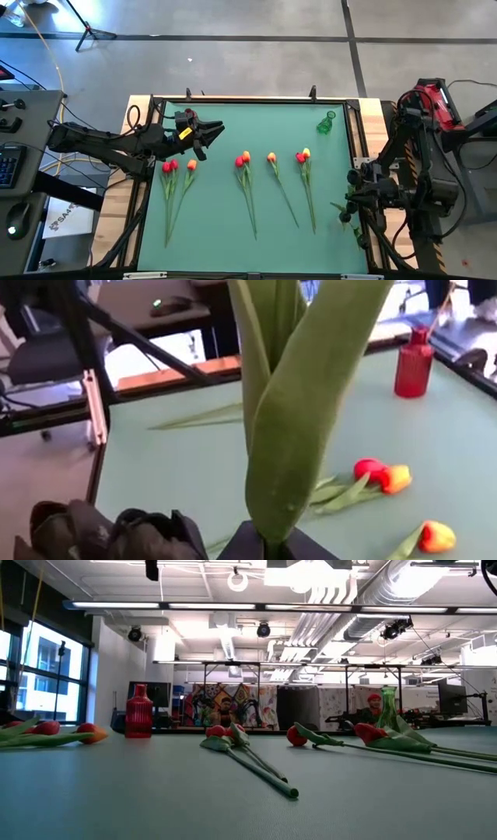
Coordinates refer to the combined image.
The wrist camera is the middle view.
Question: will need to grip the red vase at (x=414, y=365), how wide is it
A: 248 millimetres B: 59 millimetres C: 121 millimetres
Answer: B

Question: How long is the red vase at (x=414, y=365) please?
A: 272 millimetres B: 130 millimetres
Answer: B

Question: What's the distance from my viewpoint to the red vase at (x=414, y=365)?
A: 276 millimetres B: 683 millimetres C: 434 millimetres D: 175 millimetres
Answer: B

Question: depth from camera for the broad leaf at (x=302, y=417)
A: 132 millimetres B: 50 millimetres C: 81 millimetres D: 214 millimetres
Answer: C

